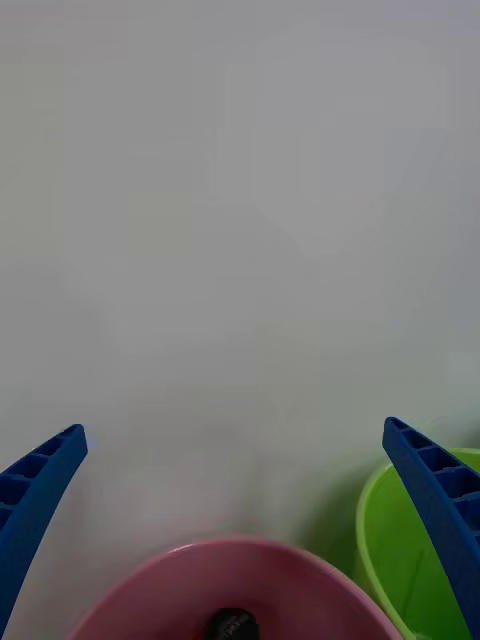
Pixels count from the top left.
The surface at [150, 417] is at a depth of 7.8 in.
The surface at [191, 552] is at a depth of 8.3 in.
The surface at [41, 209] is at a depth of 5.9 in.
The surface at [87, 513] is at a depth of 8.1 in.
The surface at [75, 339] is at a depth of 6.7 in.
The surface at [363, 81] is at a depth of 7.3 in.
